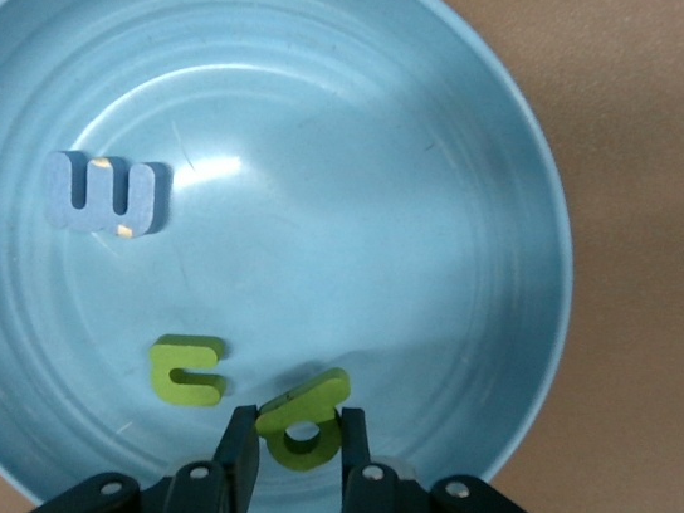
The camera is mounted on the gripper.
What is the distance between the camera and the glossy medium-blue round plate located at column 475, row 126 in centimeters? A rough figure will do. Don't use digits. Fourteen centimetres
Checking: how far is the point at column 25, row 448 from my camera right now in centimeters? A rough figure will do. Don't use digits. Sixteen centimetres
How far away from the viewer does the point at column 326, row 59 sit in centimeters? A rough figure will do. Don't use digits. Fourteen centimetres
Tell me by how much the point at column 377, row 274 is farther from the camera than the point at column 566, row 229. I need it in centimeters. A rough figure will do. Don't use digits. Three centimetres
